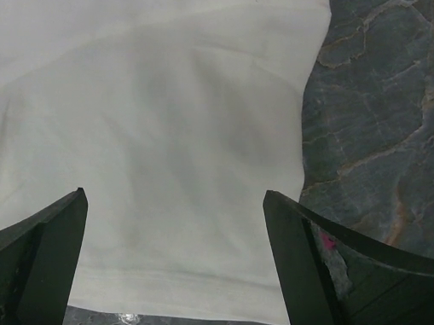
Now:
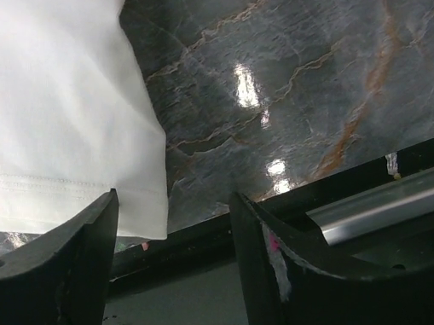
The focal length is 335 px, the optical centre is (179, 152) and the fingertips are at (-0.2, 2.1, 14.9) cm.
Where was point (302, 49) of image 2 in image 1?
[342, 218]
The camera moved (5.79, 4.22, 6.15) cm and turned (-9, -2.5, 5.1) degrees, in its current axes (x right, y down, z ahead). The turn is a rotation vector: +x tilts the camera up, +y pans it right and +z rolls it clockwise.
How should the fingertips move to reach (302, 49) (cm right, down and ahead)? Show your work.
Match in image 1: (342, 218)
Lens distortion: small
With the camera's turn undone = (342, 218) rotated by (9, 2.5, -5.1) degrees = (361, 150)
Disparity in y = 150 - 49 = 101 px
Pixels from centre = 150 - 152 = -2 px
Depth = (focal length × move down - pixels from centre × move ahead) / disparity = (335 × 4.22 - (-2) × 6.15) / 101 = (1413.7 - (-12.3)) / 101 = 1426 / 101 = 14.1 cm
Right of the camera = (x - centre x) × depth / focal length = (302 - 179) × 14.1 / 335 = 5.2 cm
Down from the camera = (y - centre y) × depth / focal length = (49 - 152) × 14.1 / 335 = -4.3 cm
Offset = (right, down, depth) - fingertips = (5.2, -4.3, 14.1) - (-0.2, 2.1, 14.9) = (5.4, -6.4, -0.8) cm
Between the fingers? no
